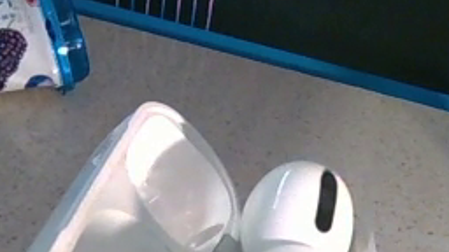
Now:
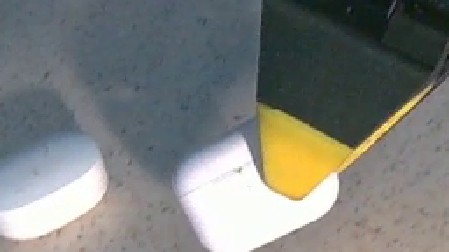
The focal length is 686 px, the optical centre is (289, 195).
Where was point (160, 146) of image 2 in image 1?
out of view
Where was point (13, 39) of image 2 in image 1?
out of view
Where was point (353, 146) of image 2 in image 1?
moved
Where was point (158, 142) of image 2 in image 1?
out of view
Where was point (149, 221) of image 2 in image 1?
out of view
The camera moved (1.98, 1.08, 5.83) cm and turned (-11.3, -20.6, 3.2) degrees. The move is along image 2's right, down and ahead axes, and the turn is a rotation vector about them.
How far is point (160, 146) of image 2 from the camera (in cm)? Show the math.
In image 1: out of view, so can't triangulate
Depth by eye: about 35.3 cm
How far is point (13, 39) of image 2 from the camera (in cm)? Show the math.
In image 1: out of view, so can't triangulate
Depth by eye: about 43.9 cm
